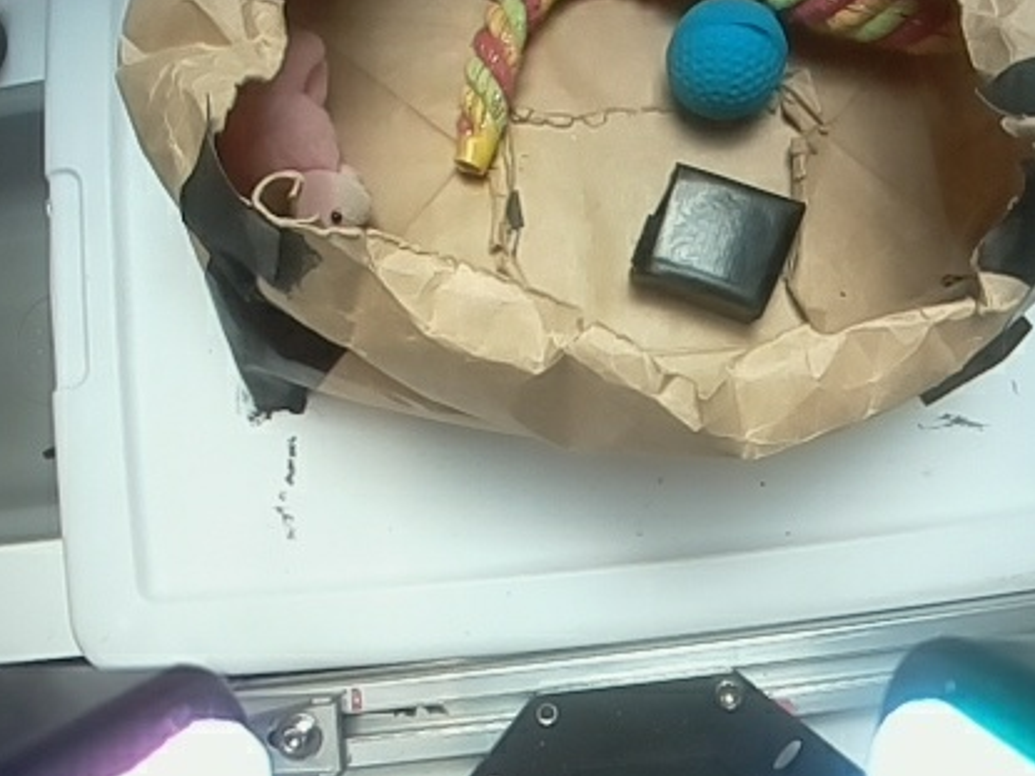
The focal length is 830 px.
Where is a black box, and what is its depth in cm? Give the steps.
Location: (722, 243)
Edge pixels: (649, 219), (781, 266)
Span in the image = sqrt((781 - 649)^2 + (266 - 219)^2) = 140 px
Real span: about 4.7 cm
Distance = focal length * real span / span in the image = 830 * 4.7 / 140 = 27.9 cm
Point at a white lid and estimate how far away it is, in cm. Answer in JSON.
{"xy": [614, 512], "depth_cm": 28.9}
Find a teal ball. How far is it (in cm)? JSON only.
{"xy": [726, 58], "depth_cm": 26.9}
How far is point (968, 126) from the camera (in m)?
0.280
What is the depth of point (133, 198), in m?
0.304
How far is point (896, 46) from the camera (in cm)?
27.2
